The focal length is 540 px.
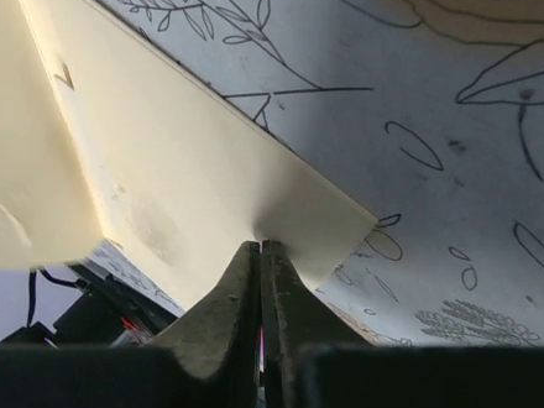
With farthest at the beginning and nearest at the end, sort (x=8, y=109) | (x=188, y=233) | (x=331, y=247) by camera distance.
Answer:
(x=188, y=233) > (x=8, y=109) > (x=331, y=247)

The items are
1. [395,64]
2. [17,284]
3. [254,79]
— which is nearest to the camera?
[395,64]

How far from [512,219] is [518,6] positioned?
0.035 meters

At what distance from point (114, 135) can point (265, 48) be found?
8.1 centimetres

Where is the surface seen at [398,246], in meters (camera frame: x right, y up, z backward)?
(0.025, -0.008, -0.107)

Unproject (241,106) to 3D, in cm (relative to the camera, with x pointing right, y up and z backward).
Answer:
(-0.6, 2.0, -10.7)

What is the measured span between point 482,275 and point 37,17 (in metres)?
0.123

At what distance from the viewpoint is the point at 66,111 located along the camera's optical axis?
0.533 ft

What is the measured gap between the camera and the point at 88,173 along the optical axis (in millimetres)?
179

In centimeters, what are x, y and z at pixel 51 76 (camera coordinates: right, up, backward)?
(-6.4, 3.7, -15.3)

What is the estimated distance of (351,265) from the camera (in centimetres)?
12.8

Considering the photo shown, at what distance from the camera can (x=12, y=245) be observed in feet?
0.557

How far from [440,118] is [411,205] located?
0.077 feet

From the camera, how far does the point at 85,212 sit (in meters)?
0.186

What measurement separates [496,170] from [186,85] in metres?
0.067

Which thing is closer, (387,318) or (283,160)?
(283,160)

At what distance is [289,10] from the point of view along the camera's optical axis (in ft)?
0.255

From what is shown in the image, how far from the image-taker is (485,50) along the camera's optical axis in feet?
0.200

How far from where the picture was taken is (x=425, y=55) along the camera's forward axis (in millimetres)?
67

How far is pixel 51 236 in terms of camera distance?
7.05 inches

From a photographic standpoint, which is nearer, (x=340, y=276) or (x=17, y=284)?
(x=340, y=276)

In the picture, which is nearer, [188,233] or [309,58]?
[309,58]
